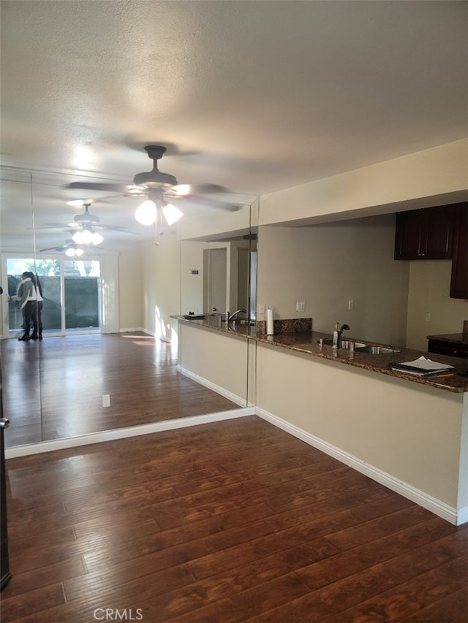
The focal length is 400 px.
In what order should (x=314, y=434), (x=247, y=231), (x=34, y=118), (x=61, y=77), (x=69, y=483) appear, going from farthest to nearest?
1. (x=247, y=231)
2. (x=314, y=434)
3. (x=69, y=483)
4. (x=34, y=118)
5. (x=61, y=77)

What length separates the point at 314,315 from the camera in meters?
4.50

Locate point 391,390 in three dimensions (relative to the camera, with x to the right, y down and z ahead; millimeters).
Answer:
(1136, 569, 2881)

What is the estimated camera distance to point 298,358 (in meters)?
3.79

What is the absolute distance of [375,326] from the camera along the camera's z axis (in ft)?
16.2

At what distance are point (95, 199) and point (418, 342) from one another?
4.10m

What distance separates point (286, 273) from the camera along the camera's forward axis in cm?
430

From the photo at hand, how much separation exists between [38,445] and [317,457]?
93.8 inches

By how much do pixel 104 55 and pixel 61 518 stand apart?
99.1 inches

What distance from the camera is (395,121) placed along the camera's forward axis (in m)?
2.15

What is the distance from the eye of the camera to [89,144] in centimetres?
263

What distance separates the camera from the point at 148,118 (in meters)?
2.13

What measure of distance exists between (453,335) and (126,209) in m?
3.76

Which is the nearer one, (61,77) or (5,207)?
(61,77)

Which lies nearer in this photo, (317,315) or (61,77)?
(61,77)

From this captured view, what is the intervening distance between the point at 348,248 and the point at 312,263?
52 centimetres

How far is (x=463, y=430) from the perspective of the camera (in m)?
2.44

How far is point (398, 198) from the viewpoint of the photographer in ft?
9.04

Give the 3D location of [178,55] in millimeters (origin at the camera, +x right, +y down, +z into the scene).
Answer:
(-211, -983, 1530)

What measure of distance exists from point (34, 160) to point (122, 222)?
231 centimetres

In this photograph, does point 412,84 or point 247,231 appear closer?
point 412,84

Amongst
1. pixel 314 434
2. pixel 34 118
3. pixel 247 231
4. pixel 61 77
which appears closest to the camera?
pixel 61 77

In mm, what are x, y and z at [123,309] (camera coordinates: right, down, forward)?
(-1383, -28, 5023)
